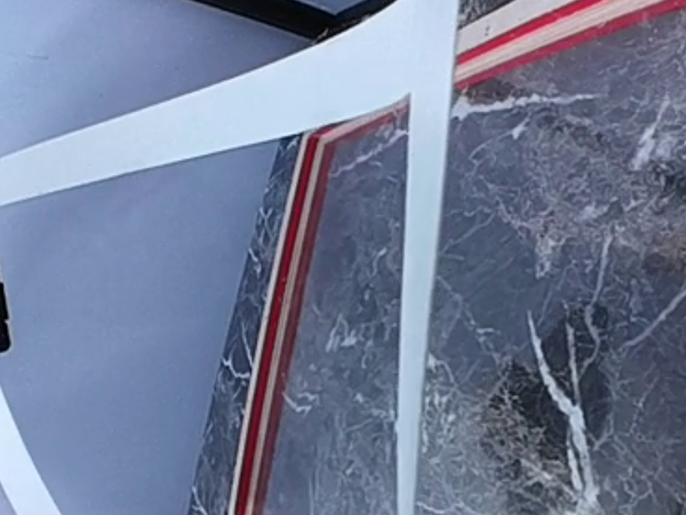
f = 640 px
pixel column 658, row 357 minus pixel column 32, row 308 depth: -47 cm
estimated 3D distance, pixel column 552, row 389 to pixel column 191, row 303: 53 cm
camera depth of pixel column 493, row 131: 29 cm
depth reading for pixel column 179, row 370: 70 cm
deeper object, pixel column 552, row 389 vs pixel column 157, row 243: pixel column 157, row 243
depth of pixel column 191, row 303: 69 cm
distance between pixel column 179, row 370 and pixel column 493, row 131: 51 cm
